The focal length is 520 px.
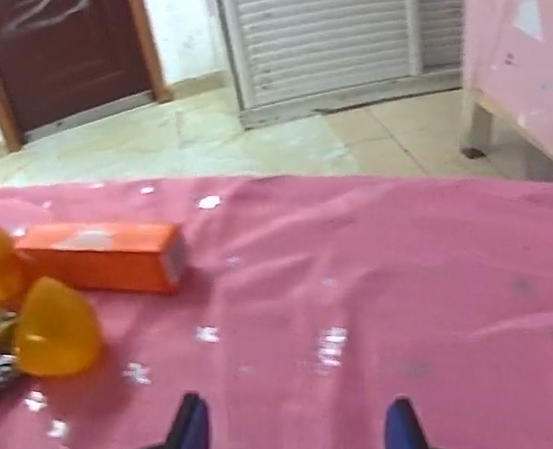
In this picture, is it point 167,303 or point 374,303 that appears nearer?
point 374,303

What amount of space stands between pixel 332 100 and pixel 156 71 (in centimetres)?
93.7

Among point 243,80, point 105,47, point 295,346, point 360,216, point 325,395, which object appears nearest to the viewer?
point 325,395

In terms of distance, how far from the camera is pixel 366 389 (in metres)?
0.176

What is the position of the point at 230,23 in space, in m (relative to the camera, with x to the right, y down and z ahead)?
(-0.175, -0.758, 1.837)

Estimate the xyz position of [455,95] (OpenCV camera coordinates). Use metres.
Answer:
(0.755, -0.568, 2.084)

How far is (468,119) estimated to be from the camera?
1.626 meters

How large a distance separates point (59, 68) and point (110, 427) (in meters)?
2.581

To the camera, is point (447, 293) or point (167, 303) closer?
point (447, 293)

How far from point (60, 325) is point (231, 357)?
7.1 cm

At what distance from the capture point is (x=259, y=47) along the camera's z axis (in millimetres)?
1917

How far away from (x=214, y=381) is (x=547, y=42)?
1285 mm

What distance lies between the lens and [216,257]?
25.0cm

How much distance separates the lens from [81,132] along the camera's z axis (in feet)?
8.065

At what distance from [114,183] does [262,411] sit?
0.205 metres

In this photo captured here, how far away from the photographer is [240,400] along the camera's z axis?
18.1 centimetres

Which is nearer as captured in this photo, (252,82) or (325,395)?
(325,395)

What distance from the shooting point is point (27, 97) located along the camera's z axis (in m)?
2.413

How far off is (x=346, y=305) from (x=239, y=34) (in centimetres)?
183.2

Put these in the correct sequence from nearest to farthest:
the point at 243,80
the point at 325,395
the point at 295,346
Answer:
the point at 325,395, the point at 295,346, the point at 243,80

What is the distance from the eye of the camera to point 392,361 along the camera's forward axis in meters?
0.184

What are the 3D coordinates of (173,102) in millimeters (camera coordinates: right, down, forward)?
(-508, -615, 2501)

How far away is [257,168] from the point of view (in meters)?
1.828
